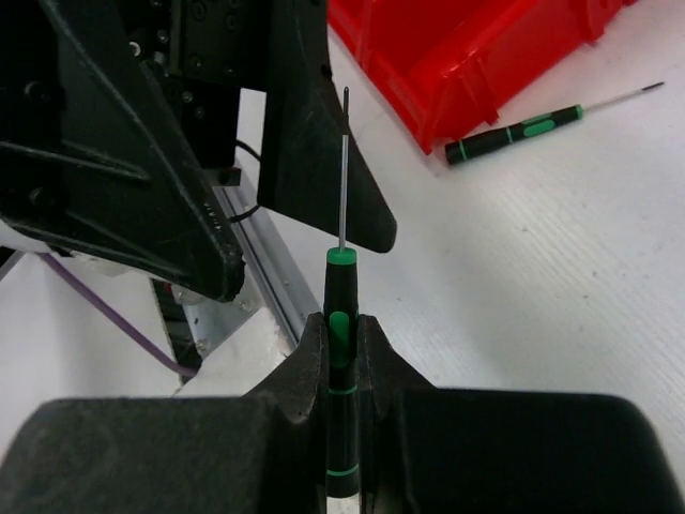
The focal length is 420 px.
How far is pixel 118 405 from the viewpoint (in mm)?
34

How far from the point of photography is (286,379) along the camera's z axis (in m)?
0.088

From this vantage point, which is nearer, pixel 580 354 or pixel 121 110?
pixel 121 110

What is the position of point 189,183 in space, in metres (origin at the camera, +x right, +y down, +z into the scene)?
(-0.038, -0.018, 0.102)

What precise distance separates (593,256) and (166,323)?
401 mm

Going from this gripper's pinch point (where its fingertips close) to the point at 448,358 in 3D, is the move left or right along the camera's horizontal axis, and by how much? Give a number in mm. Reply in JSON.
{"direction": "right", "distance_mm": 72}

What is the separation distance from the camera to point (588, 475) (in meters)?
0.030

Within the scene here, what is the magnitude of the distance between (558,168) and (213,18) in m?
0.244

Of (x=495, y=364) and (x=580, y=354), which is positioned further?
(x=495, y=364)

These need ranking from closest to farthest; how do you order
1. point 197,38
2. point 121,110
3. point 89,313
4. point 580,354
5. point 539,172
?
1. point 121,110
2. point 197,38
3. point 580,354
4. point 539,172
5. point 89,313

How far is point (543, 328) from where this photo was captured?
0.881 feet

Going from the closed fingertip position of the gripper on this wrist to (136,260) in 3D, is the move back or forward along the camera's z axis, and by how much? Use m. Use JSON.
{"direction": "back", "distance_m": 0.035}

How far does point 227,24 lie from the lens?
0.162 meters

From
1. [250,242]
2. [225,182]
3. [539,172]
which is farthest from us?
[250,242]

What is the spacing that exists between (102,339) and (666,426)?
53.7 cm

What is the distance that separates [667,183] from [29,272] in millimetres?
805

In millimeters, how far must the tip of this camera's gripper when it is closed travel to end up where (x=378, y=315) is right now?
185

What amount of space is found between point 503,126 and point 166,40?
0.256 meters

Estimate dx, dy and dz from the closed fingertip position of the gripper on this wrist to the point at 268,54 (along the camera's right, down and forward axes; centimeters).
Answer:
(-3.2, -11.1, 3.0)

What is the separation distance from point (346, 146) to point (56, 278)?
2.013 feet

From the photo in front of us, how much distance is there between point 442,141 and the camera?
350 mm

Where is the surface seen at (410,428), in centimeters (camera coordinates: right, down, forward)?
(0.5, 1.4, 3.4)

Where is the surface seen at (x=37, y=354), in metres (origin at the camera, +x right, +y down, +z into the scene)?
(-0.418, 0.128, 0.561)

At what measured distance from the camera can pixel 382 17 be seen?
339 millimetres

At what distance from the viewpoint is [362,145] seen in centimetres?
39.4

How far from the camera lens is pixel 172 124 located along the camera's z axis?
4.19 inches

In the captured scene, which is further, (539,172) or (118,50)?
(539,172)
